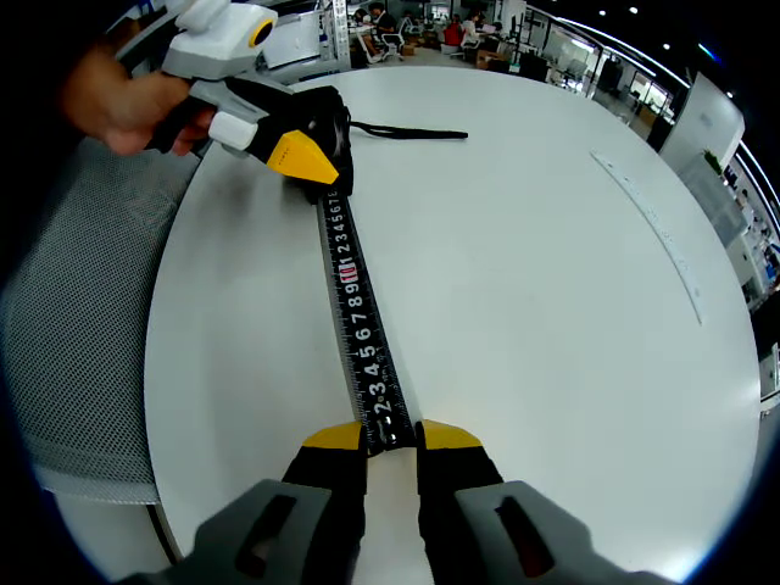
**What's the distance to the black tape measure from the camera position?
a: 191 millimeters
b: 301 millimeters
c: 121 millimeters
d: 77 millimeters**
c

**Across, is the black tape measure bigger than 11 millimeters?
a: No
b: Yes**
b

